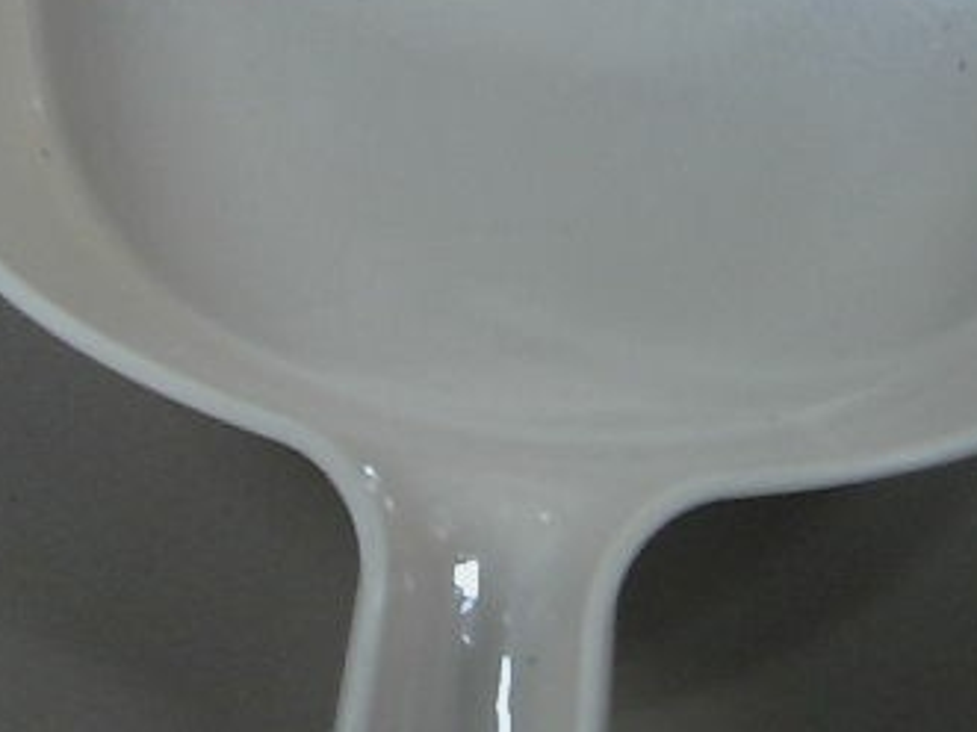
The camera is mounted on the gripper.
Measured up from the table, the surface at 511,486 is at 3.3 centimeters.
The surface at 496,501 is 3.6 centimeters above the table.
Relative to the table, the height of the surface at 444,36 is 0.0 centimeters.
